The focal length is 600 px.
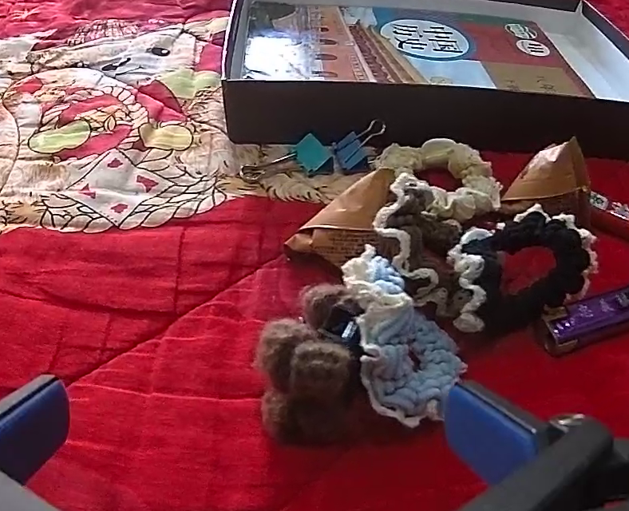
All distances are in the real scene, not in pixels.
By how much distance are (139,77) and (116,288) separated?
201 mm

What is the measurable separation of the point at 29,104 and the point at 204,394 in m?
0.262

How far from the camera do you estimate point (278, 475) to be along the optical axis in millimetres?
192

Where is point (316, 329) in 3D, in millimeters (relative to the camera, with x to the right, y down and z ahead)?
(1, 25, 205)

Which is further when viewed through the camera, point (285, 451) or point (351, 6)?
point (351, 6)

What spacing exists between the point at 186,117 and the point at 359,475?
0.247m

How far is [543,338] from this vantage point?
240 millimetres

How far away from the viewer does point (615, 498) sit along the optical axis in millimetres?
85

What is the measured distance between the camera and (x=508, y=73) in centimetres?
41.8

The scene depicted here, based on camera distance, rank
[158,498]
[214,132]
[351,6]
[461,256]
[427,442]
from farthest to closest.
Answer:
[351,6]
[214,132]
[461,256]
[427,442]
[158,498]

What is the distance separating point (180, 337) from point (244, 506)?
0.078m

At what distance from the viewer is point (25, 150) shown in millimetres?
323

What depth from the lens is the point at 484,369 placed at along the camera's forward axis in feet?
0.755

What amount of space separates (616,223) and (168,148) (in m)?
0.254

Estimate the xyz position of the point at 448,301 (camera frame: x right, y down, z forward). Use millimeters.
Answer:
(55, 19, 238)

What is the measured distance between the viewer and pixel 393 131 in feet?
1.097

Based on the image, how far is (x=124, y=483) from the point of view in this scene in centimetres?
18.4

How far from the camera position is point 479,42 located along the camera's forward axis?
453 millimetres

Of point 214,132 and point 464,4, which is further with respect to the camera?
point 464,4

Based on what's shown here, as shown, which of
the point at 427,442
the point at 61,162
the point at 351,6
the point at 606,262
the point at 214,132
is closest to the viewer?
the point at 427,442

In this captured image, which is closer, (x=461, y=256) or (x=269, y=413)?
(x=269, y=413)

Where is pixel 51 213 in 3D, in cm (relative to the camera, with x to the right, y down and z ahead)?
(-13.3, -2.1, 28.1)
